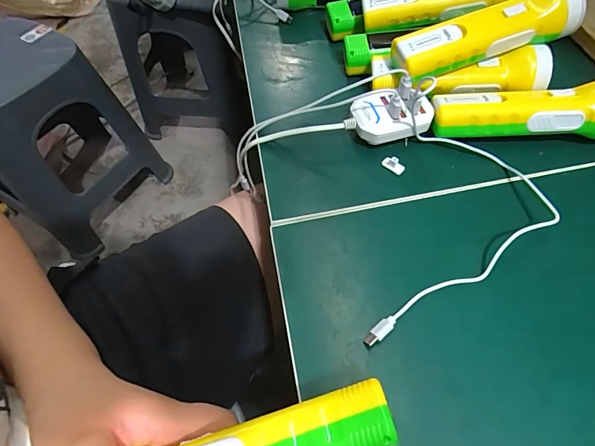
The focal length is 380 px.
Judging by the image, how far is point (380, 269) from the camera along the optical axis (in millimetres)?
289

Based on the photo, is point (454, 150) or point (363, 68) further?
point (363, 68)

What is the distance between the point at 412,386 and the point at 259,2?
472 millimetres

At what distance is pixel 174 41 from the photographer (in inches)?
56.77

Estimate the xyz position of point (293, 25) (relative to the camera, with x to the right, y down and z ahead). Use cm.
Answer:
(-0.5, -25.3, 46.1)

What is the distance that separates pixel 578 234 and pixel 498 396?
0.146 meters

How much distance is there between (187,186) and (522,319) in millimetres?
1143

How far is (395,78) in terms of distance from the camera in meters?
0.342

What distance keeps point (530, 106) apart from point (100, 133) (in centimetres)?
138.4

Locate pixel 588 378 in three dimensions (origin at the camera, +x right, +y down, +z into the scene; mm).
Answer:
(191, 101, 246)

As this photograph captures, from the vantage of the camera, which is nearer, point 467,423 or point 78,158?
point 467,423

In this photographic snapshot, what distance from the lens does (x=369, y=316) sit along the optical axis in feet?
0.884

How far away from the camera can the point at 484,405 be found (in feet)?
0.798

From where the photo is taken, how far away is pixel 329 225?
31.2cm

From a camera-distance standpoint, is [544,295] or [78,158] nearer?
[544,295]

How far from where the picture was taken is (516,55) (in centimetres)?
34.3

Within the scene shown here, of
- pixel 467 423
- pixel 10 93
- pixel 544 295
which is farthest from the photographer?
pixel 10 93

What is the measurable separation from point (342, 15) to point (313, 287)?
0.324m

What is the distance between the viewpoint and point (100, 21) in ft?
6.036

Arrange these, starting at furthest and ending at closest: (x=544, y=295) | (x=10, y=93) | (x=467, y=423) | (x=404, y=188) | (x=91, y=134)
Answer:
(x=91, y=134) → (x=10, y=93) → (x=404, y=188) → (x=544, y=295) → (x=467, y=423)

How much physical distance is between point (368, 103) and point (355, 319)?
0.191 m

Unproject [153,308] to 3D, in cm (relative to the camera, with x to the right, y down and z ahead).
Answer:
(-14.2, 8.3, 39.0)

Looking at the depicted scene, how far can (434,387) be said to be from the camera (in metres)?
0.250
